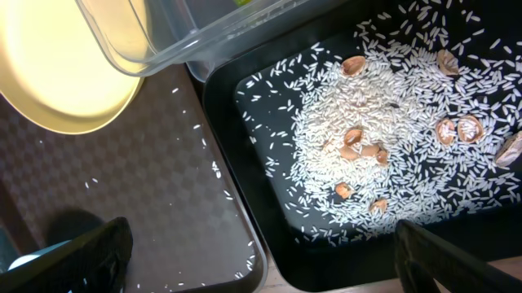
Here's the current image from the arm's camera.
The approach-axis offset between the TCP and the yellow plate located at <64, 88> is 18.5 centimeters.
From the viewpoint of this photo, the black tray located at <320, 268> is 22.3 centimeters away.
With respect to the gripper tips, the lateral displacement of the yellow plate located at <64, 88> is 19.2 centimeters to the left.
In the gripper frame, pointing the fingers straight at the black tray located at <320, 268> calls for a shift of 5.2 centimeters to the right and 11.7 centimeters down.
